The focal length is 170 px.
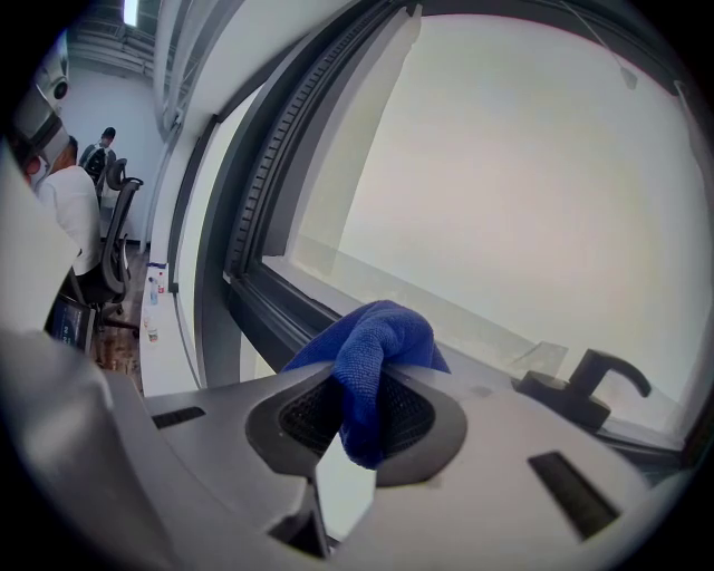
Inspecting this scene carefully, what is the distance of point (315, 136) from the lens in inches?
7.84

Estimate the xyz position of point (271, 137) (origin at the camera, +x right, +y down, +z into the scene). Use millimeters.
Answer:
(-119, -193, 170)

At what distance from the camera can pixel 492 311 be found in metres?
0.131

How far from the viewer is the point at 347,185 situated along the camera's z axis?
209 millimetres

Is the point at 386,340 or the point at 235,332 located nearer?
the point at 386,340

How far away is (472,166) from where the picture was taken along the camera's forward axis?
13.6 centimetres

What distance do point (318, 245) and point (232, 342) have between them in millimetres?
248

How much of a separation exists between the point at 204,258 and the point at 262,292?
117 mm

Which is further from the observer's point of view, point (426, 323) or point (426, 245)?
point (426, 245)

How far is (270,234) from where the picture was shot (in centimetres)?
21.7

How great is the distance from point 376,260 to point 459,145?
16.4 centimetres

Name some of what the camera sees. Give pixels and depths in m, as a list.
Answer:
- bunched blue microfibre cloth [378,336]: 0.093 m

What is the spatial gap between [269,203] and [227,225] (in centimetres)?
7.0

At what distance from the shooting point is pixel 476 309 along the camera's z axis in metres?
0.139

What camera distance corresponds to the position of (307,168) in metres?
0.217

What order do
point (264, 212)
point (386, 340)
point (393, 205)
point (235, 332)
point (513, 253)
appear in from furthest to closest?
point (235, 332)
point (264, 212)
point (393, 205)
point (513, 253)
point (386, 340)

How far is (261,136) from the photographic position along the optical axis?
6.82 inches

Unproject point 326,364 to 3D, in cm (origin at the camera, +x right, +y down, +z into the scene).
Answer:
(-2.1, 5.1, 9.6)
